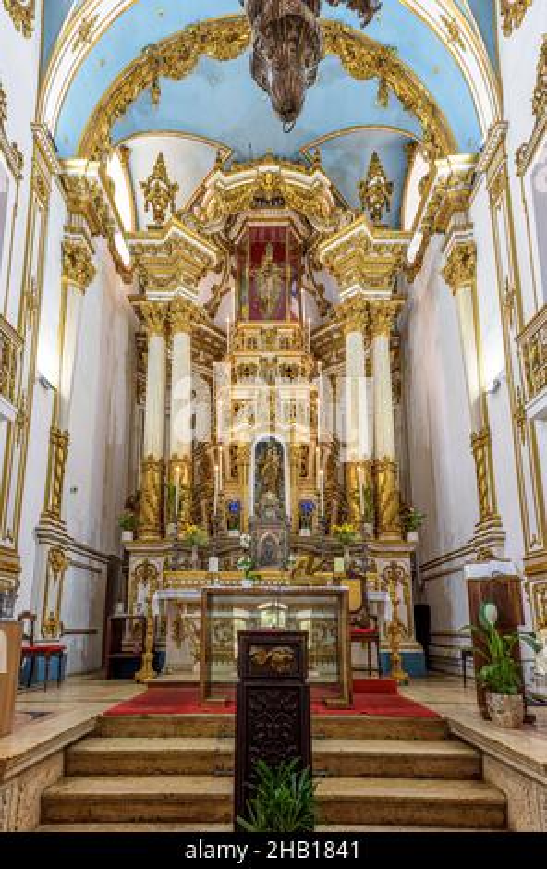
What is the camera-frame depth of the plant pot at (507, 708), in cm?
447.9
